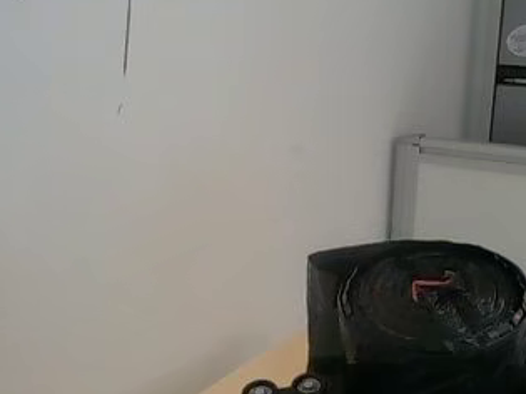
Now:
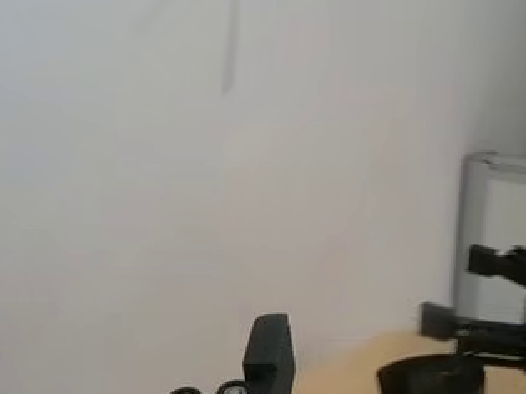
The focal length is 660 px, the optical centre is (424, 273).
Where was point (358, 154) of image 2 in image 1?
[279, 139]
